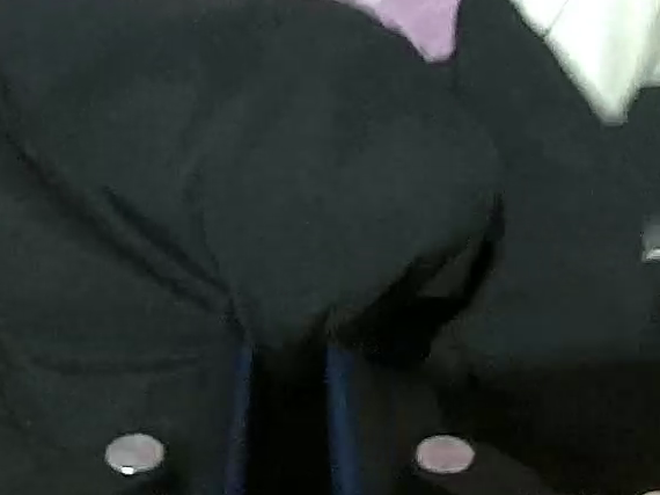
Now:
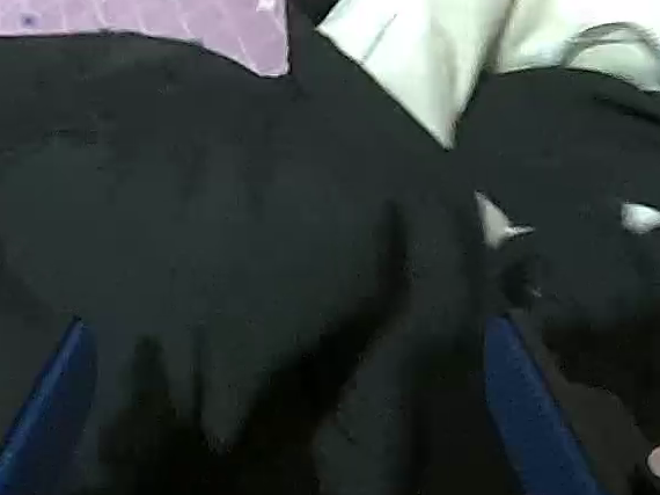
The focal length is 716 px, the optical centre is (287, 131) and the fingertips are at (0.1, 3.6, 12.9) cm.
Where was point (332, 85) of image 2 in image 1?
[512, 64]
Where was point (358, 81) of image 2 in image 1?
[541, 61]
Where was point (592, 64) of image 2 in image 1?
out of view
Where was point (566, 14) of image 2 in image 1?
out of view
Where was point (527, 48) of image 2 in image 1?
out of view
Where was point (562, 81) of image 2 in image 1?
out of view
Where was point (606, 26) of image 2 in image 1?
out of view
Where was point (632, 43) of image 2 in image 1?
out of view
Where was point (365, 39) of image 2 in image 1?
[545, 15]
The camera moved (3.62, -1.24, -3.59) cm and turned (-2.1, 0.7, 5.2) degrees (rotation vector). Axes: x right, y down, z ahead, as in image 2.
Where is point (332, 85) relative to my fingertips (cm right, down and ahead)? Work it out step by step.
In image 1: (512, 64)
Lens distortion: small
With the camera's turn undone = (512, 64) rotated by (2.1, -0.7, -5.2) degrees = (495, 18)
Shift in x = 495 − 332 = 163 px
Pixels from centre = 495 − 287 = 208 px
Depth = (focal length × move right − pixels from centre × move ahead) ÷ shift = (716 × 3.62 − 208 × (-3.59)) ÷ 163 = (2591.92 − (-746.72)) ÷ 163 = 3338.64 ÷ 163 = 20.5 cm
Right of the camera = (x − centre x) × depth ÷ focal length = (332 − 287) × 20.5 ÷ 716 = 1.3 cm
Down from the camera = (y − centre y) × depth ÷ focal length = (85 − 131) × 20.5 ÷ 716 = -1.3 cm
From the fingertips = (right, down, depth) − fingertips = (1.3, -1.3, 20.5) − (0.1, 3.6, 12.9) = (1.2, -4.9, 7.6) cm
Between the fingers? no
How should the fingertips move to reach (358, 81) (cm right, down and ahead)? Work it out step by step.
In image 1: (541, 61)
Lens distortion: small
With the camera's turn undone = (541, 61) rotated by (2.1, -0.7, -5.2) degrees = (524, 12)
Shift in x = 524 − 358 = 166 px
Pixels from centre = 524 − 287 = 237 px
Depth = (focal length × move right − pixels from centre × move ahead) ÷ shift = (716 × 3.62 − 237 × (-3.59)) ÷ 166 = (2591.92 − (-850.83)) ÷ 166 = 3442.75 ÷ 166 = 20.7 cm
Right of the camera = (x − centre x) × depth ÷ focal length = (358 − 287) × 20.7 ÷ 716 = 2.1 cm
Down from the camera = (y − centre y) × depth ÷ focal length = (81 − 131) × 20.7 ÷ 716 = -1.4 cm
From the fingertips = (right, down, depth) − fingertips = (2.1, -1.4, 20.7) − (0.1, 3.6, 12.9) = (2.0, -5.0, 7.8) cm
Between the fingers? no
